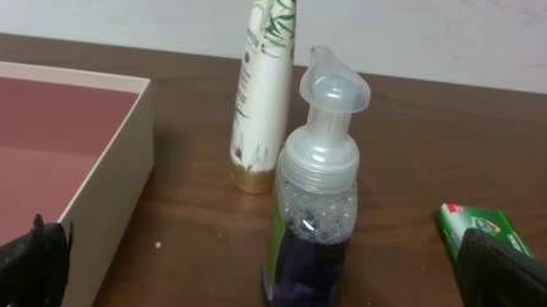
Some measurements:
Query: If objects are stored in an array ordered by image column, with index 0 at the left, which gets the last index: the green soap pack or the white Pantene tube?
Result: the green soap pack
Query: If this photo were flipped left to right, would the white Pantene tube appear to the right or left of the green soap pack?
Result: right
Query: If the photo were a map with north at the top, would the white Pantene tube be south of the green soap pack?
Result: no
